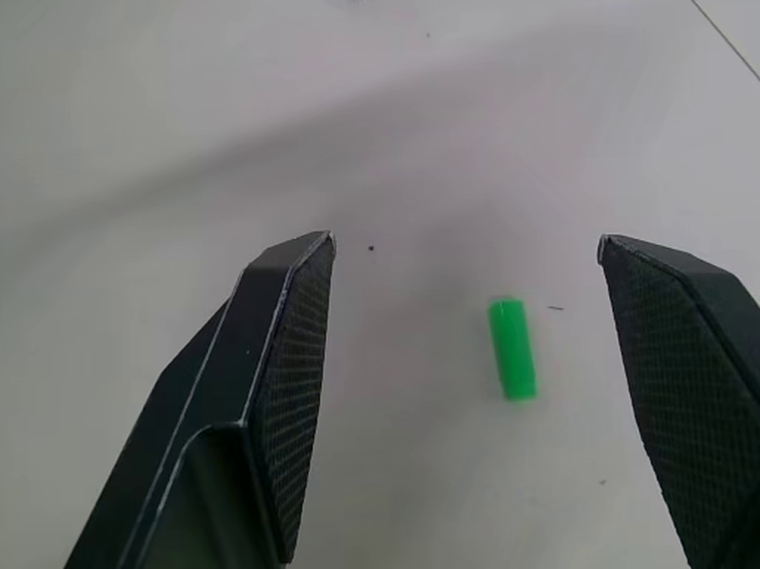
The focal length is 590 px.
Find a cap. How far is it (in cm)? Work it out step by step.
Position in the image: (512, 345)
Endpoints: (504, 298), (522, 400)
Apparent size = sqrt((522 - 504)^2 + (400 - 298)^2) = 104 px
Physical size: about 3.2 cm
Distance from the camera = focal length * physical size / apparent size = 590 * 3.2 / 104 = 18.2 cm
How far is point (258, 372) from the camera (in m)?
0.06
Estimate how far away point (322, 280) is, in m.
0.09
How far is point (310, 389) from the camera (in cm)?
8.1
